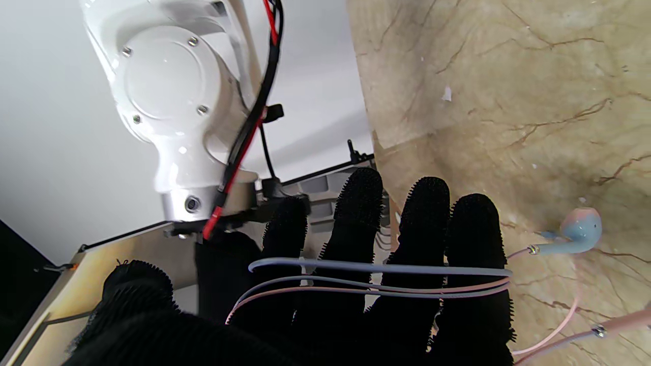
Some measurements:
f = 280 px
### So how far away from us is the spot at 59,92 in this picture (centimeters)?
135.2

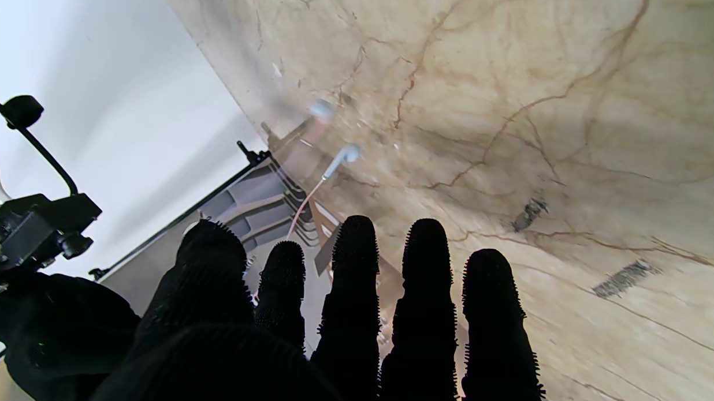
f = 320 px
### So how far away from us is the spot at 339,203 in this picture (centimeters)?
62.4

